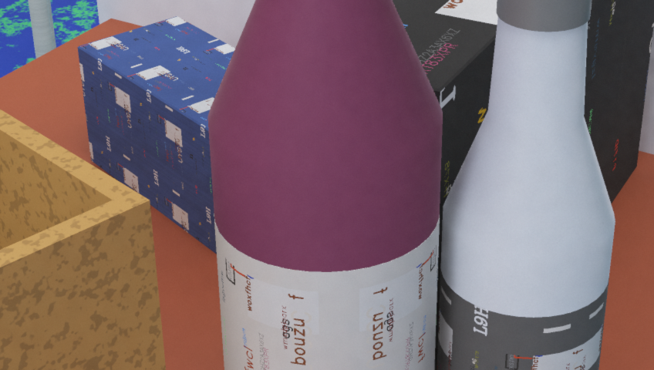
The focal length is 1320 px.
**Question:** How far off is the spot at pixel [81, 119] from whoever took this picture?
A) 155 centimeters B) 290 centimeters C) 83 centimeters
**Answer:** C

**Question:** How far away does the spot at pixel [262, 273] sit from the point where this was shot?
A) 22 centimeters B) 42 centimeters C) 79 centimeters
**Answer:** B

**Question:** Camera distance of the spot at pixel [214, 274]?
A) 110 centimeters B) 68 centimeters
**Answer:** B

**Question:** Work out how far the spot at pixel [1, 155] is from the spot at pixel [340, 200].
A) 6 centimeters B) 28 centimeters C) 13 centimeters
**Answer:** C

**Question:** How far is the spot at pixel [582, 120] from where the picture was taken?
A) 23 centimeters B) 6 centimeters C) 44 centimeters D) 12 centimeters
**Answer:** C

